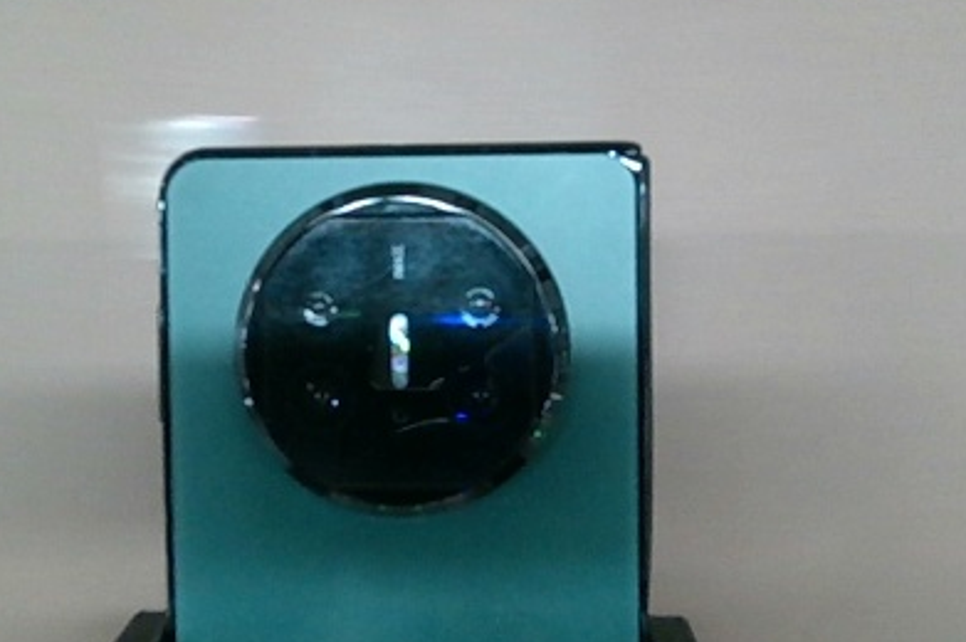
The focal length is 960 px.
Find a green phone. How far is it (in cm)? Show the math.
Position in the image: (403, 329)
Endpoints: (169, 507), (646, 507)
Size in the image = 646 - 169 = 477 px
Actual size: about 6.4 cm
Distance from the camera = focal length * actual size / size in the image = 960 * 6.4 / 477 = 12.9 cm
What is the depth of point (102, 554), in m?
0.20
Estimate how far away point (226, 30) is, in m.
0.20
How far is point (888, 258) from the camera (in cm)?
20.8
